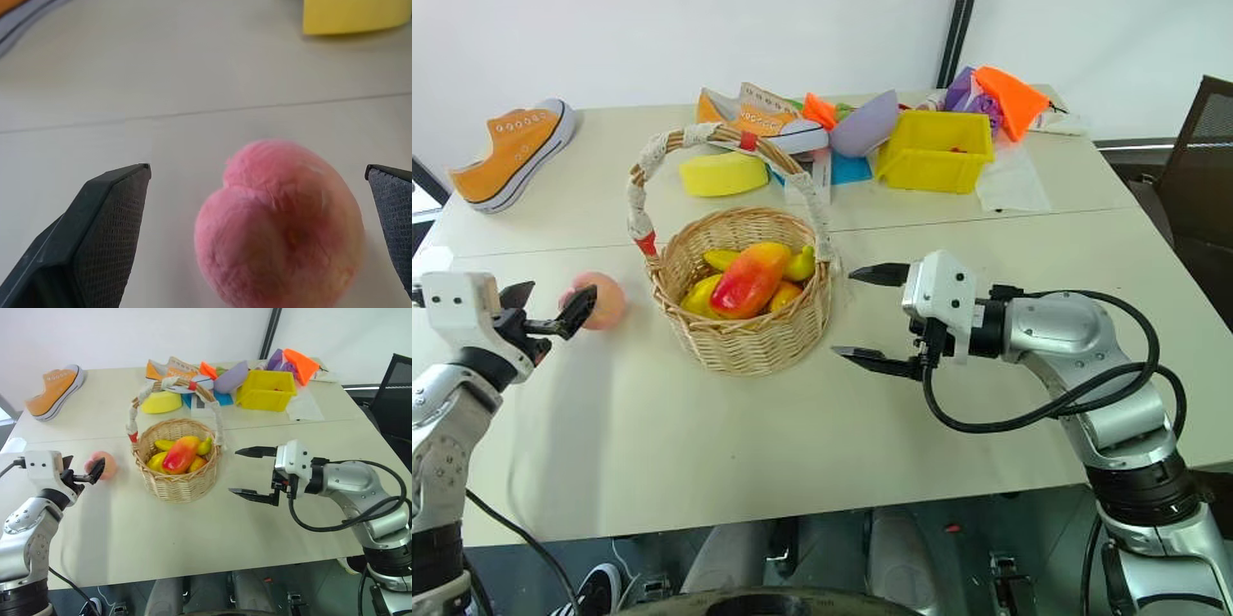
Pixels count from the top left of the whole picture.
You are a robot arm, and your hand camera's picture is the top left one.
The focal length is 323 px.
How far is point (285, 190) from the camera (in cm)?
11.5
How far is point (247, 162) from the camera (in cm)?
13.0
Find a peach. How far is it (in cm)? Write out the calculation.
Pixel: (277, 229)
Edge pixels: (212, 194), (353, 276)
Apparent size = √((353 − 212)² + (276 − 194)²) = 163 px
Physical size ≈ 6.0 cm
Distance = focal length × physical size / apparent size = 323 × 6.0 / 163 = 11.9 cm
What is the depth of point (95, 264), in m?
0.07
